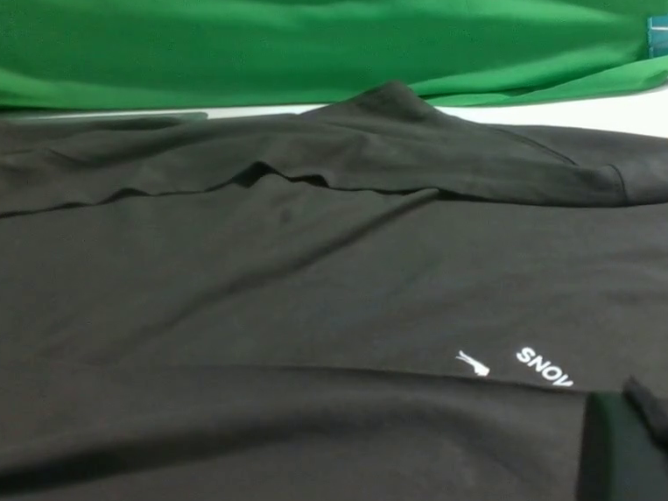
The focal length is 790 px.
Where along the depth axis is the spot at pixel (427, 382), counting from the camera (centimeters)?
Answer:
35.1 centimeters.
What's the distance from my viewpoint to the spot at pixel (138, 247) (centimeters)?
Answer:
47.0 centimeters.
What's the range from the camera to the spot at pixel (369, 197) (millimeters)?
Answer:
489 millimeters.
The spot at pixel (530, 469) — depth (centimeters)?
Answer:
30.8 centimeters.
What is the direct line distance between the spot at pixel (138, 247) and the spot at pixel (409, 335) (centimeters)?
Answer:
17.8 centimeters.
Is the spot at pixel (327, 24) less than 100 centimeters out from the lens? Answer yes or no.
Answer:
Yes.
